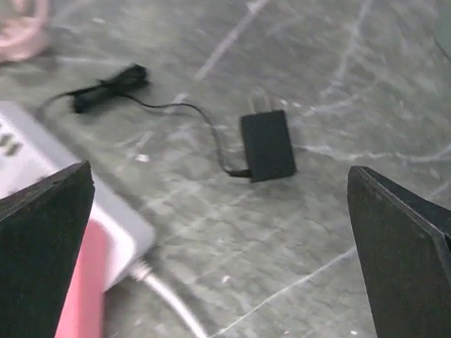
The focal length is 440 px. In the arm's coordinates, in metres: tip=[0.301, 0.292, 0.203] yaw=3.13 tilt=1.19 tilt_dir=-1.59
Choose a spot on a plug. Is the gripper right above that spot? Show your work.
Plug: at (263, 126)
Where the gripper would land: (230, 223)
Offset right in the image ~ 0.025 m
Offset up in the image ~ 0.069 m
Image right, in the arm's axes = (cos(yaw), sin(yaw)) = (cos(3.13), sin(3.13)) = (-1.000, 0.012)
Image up, in the arm's axes = (-sin(yaw), cos(yaw)) = (-0.012, -1.000)
Move = offset right * image right + offset up * image up = 0.025 * (-1.000, 0.012) + 0.069 * (-0.012, -1.000) = (-0.026, -0.069) m
Goal = tip + move = (0.301, 0.292) + (-0.026, -0.069) = (0.275, 0.223) m
Distance to move = sqrt((-0.026)**2 + (-0.069)**2) = 0.074 m
Lined up (within 0.02 m)? 0.074 >= 0.02, so no
